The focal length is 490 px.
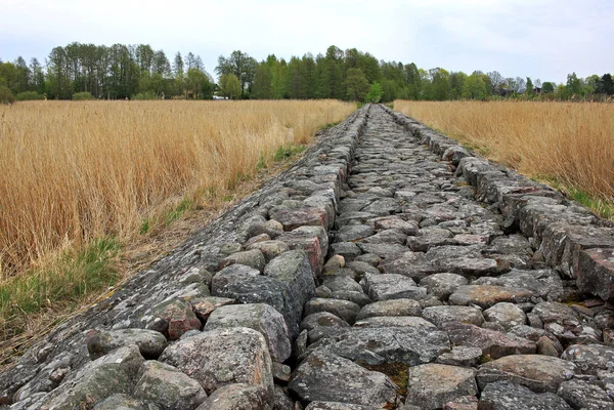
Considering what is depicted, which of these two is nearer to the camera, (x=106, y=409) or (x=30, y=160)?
(x=106, y=409)

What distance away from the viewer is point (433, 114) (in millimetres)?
16594

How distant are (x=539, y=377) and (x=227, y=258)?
145 centimetres

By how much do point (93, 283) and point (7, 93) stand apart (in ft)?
59.1

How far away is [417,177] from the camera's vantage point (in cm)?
575

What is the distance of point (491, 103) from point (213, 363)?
1179cm

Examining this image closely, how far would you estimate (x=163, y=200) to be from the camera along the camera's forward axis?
16.6 ft

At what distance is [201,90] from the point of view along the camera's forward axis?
180ft

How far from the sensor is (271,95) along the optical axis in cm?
6297

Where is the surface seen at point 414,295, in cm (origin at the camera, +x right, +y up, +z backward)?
(55, -46, -247)

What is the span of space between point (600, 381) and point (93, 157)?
418 cm

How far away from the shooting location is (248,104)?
1889 cm

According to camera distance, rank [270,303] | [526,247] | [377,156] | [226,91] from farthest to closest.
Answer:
[226,91] > [377,156] > [526,247] > [270,303]

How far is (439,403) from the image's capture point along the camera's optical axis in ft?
5.09

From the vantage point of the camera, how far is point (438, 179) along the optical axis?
5.62 meters

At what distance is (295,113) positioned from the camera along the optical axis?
1527cm

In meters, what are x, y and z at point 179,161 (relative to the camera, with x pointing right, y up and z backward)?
(-1.54, 0.53, -5.91)

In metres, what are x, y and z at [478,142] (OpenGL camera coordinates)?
(3.18, 1.15, -9.05)

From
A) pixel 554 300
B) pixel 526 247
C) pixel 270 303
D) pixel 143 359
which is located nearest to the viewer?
pixel 143 359

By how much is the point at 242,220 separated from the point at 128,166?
1.62m

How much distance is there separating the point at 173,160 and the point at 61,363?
4131 mm

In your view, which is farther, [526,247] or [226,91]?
[226,91]

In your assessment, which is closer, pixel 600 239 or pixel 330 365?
pixel 330 365
